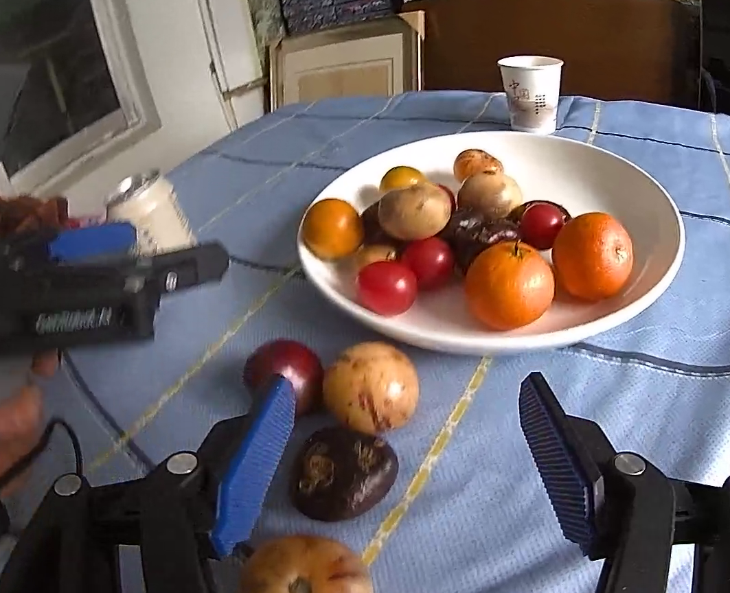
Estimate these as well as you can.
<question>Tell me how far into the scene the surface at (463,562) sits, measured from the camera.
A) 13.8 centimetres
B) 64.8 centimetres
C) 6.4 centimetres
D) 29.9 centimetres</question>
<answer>A) 13.8 centimetres</answer>
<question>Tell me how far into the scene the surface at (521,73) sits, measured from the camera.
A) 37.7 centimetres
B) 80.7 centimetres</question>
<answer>A) 37.7 centimetres</answer>
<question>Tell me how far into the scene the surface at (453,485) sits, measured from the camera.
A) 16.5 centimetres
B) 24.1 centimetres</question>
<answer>A) 16.5 centimetres</answer>
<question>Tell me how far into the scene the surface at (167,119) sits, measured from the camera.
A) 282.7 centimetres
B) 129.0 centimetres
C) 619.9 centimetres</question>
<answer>B) 129.0 centimetres</answer>
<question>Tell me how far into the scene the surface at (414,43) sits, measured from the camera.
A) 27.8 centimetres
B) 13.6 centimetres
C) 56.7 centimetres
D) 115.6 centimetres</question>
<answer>D) 115.6 centimetres</answer>
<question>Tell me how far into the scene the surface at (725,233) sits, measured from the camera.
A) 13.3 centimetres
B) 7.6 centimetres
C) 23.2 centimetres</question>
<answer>C) 23.2 centimetres</answer>
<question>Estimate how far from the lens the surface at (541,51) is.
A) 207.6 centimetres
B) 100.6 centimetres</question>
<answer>B) 100.6 centimetres</answer>
